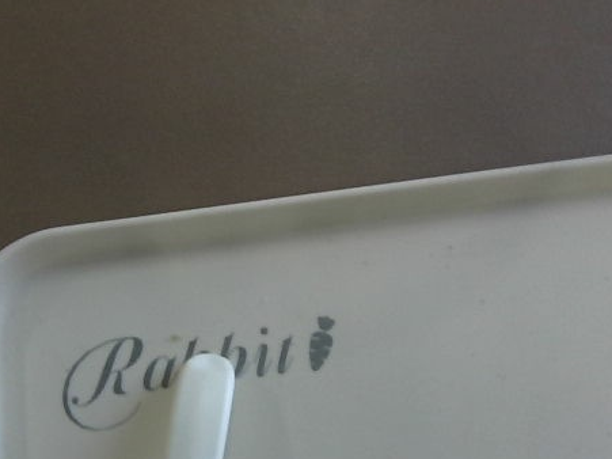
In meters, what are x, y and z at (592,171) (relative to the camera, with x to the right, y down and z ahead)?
(0.093, -0.019, 0.213)

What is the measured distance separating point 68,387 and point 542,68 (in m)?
0.19

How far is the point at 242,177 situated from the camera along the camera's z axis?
0.21 m

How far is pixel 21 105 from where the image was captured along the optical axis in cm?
21.9

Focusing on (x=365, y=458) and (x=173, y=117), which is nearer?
(x=365, y=458)

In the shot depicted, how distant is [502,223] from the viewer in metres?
0.21

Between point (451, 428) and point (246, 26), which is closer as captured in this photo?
point (451, 428)

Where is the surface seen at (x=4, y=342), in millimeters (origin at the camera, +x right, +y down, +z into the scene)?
(-96, 36, 192)

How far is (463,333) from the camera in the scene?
20.2cm

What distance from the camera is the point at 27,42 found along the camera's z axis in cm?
22.6

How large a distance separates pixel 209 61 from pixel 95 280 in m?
0.09

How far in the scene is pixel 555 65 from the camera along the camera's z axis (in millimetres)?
230

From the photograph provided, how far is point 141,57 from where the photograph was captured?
0.740ft

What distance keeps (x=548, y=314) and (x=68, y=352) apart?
15.4 cm

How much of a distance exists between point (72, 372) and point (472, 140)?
15.4 centimetres

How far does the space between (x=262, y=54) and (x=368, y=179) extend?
0.06 metres

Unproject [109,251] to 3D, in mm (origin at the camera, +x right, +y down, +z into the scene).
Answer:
(-64, 7, 201)

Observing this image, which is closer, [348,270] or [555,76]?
[348,270]

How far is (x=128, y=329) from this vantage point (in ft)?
0.65

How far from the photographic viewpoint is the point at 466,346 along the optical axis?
20.1 cm

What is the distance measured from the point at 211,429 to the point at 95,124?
11.3 cm
